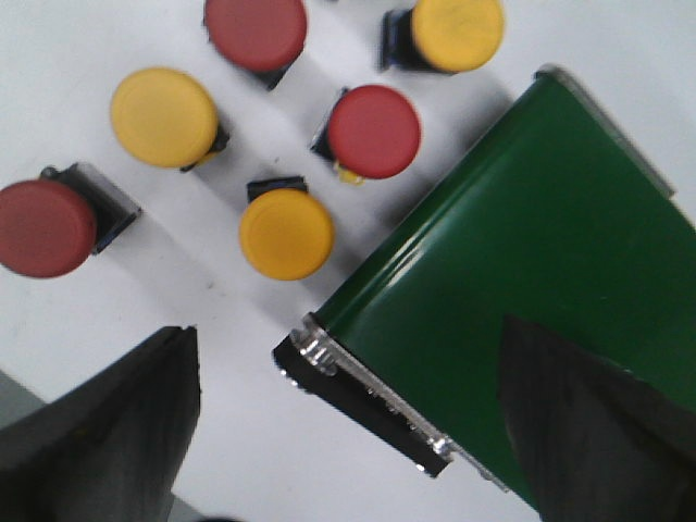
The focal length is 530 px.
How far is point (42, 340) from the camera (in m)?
0.28
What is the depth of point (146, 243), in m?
0.28
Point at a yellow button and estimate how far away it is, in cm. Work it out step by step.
Location: (163, 111)
Edge pixels: (111, 117), (216, 117)
Apparent size = 216 - 111 = 105 px
Actual size ≈ 3.7 cm
Distance = focal length · actual size / apparent size = 530 · 3.7 / 105 = 18.7 cm
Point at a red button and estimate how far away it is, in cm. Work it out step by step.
Location: (47, 222)
Edge pixels: (48, 181), (48, 276)
Apparent size = 276 - 181 = 95 px
Actual size ≈ 3.6 cm
Distance = focal length · actual size / apparent size = 530 · 3.6 / 95 = 20.1 cm
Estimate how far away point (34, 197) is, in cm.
19.8
